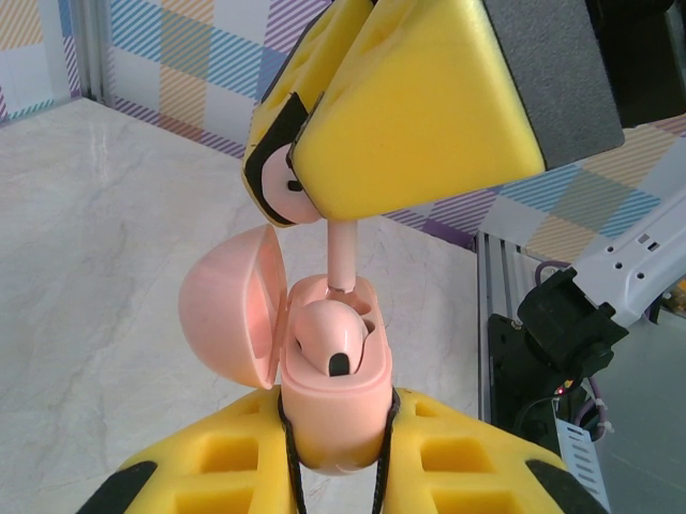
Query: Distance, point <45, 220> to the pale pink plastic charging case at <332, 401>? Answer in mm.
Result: approximately 528 mm
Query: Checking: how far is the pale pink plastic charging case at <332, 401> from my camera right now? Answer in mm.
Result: approximately 69 mm
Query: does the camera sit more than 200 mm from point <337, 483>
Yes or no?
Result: yes
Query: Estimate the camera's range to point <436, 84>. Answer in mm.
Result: approximately 63 mm
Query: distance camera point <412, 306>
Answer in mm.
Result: approximately 539 mm
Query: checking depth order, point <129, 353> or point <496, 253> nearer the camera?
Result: point <129, 353>
